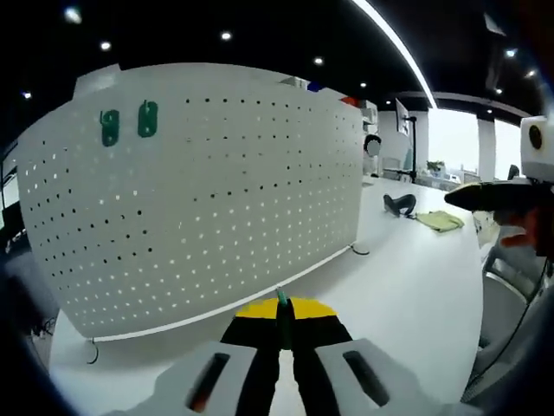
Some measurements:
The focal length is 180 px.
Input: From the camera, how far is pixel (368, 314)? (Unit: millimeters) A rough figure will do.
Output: 261
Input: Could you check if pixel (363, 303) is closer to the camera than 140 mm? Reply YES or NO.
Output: NO
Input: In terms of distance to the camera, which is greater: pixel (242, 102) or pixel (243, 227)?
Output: pixel (243, 227)
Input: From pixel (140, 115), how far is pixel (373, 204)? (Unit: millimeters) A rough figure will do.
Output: 970
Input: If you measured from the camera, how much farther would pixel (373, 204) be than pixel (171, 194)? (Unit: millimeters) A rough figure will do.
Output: 669
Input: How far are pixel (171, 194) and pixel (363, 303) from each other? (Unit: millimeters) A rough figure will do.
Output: 360
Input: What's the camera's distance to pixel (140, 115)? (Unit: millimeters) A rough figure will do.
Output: 146
